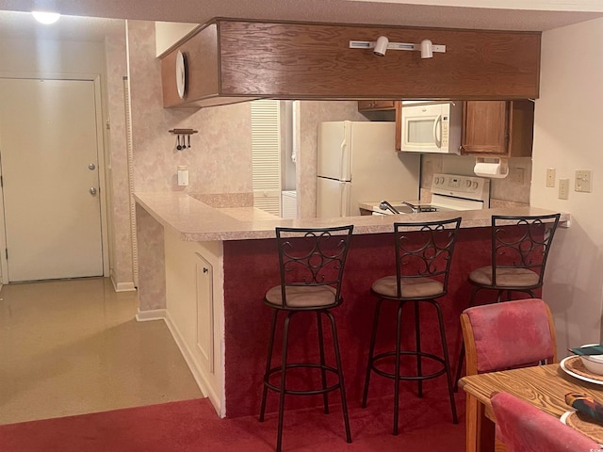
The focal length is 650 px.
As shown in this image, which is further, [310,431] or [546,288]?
[546,288]

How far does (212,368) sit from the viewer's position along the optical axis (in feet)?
11.6

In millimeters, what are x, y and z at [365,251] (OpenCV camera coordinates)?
(338, 138, 3461)

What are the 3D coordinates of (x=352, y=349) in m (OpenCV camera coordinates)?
(0.28, 0.67, 3.50)

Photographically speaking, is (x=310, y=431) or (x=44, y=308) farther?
(x=44, y=308)

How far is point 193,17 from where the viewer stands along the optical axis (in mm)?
3184

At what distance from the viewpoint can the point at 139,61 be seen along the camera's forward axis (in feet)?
15.9

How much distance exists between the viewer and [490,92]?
3.61 m

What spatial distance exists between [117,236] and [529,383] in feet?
15.7

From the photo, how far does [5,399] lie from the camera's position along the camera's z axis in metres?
3.62

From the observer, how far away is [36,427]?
3275mm

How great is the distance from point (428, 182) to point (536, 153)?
70.3 inches

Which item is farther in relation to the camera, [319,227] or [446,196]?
[446,196]

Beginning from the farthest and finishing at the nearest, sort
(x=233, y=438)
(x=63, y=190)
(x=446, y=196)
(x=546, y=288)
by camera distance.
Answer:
(x=63, y=190)
(x=446, y=196)
(x=546, y=288)
(x=233, y=438)

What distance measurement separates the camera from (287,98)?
10.7 ft

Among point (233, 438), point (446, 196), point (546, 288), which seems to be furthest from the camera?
point (446, 196)

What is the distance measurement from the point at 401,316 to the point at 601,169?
130cm

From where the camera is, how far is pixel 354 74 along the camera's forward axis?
3.32 meters

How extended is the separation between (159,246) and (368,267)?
2.18 meters

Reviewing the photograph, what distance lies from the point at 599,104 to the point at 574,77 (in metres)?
0.23

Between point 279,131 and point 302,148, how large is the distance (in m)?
1.09

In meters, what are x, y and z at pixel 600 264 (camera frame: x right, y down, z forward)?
(1.58, 0.20, 3.45)

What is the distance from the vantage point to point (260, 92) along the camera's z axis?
3.15m
